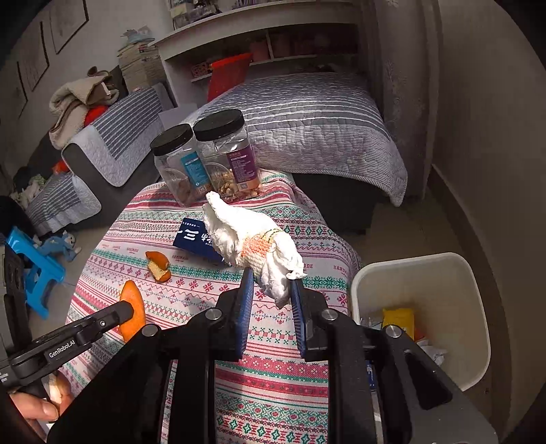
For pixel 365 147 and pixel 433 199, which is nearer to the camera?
pixel 365 147

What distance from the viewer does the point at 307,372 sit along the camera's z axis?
202mm

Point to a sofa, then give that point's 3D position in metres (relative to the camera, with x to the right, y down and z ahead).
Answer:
(112,142), at (-0.693, -0.346, 0.658)

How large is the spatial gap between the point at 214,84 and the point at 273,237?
2.348 feet

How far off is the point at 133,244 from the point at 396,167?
0.599 m

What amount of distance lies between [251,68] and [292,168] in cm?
91.3

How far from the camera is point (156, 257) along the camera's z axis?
0.345m

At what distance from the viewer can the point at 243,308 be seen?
0.276ft

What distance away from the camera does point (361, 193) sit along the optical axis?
0.483 meters

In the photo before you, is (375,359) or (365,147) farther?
(365,147)

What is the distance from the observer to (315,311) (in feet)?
0.272

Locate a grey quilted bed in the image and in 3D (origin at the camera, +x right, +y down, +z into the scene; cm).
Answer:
(307, 115), at (7.0, -21.9, 38.7)

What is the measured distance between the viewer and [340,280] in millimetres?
276

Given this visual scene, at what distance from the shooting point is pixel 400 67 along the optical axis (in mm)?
338

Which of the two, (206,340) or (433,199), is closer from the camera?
(206,340)

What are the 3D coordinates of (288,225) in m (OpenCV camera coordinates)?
(0.025, 0.003, 0.351)

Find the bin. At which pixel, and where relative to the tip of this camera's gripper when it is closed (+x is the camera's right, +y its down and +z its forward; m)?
(420, 272), offset (0.236, 0.043, 0.143)

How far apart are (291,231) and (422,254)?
0.467m

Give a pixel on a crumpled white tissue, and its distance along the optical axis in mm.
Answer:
[248, 239], 123 mm

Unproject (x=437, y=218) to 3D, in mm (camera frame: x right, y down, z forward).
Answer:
(590, -16, 584)

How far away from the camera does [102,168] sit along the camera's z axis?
2.046 feet

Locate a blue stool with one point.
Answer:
[34, 271]
